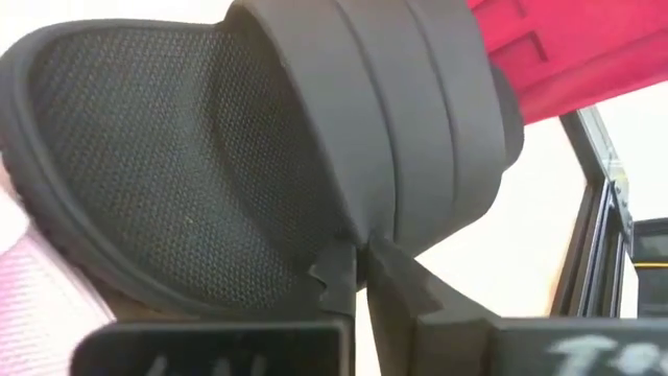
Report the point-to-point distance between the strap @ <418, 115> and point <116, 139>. 9.0 cm
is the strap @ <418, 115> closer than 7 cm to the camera No
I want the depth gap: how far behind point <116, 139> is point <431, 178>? 2.2 cm
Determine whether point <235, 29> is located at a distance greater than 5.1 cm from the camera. Yes
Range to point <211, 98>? 10.5 cm
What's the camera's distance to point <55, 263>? 9.6 cm
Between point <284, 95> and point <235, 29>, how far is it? 2.8 cm
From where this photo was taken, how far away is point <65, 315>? 9.6 cm
